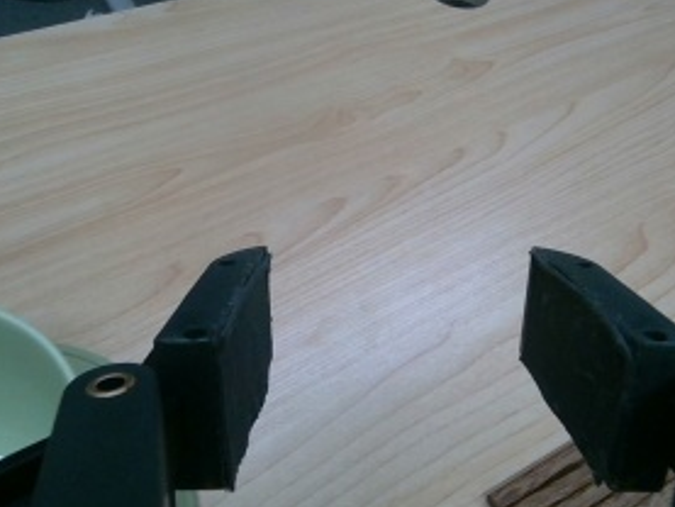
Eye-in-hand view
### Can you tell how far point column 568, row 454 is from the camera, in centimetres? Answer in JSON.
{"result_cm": 20.5}

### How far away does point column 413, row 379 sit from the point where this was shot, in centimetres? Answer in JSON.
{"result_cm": 22.5}

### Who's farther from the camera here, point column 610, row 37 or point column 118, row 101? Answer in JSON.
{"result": "point column 610, row 37"}

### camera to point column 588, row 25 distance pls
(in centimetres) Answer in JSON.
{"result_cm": 41.1}

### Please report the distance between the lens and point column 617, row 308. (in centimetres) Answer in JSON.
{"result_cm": 7.7}

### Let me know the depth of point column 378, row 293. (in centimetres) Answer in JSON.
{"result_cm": 25.0}

